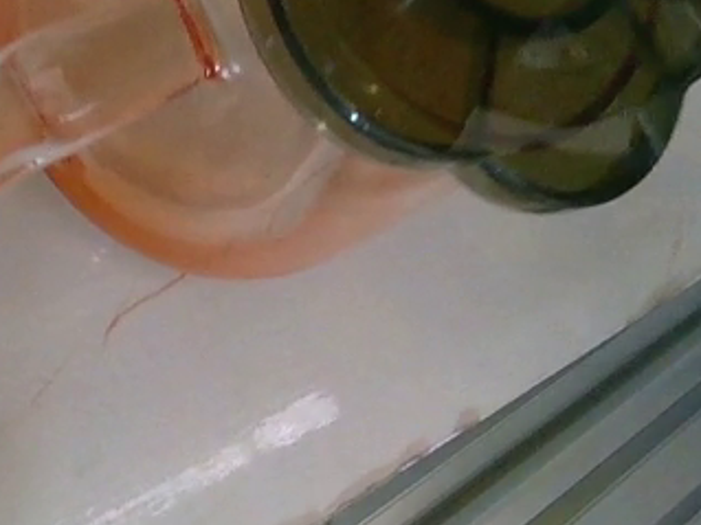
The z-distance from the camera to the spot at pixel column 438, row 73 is 11.0 cm.
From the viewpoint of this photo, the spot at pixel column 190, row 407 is 18.6 cm away.
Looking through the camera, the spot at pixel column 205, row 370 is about 18.9 cm away.
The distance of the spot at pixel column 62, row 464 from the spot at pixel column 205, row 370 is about 3.8 cm.
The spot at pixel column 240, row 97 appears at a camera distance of 19.5 cm.
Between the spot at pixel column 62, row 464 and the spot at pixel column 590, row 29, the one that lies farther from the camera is the spot at pixel column 62, row 464.
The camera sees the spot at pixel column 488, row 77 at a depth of 11.4 cm.
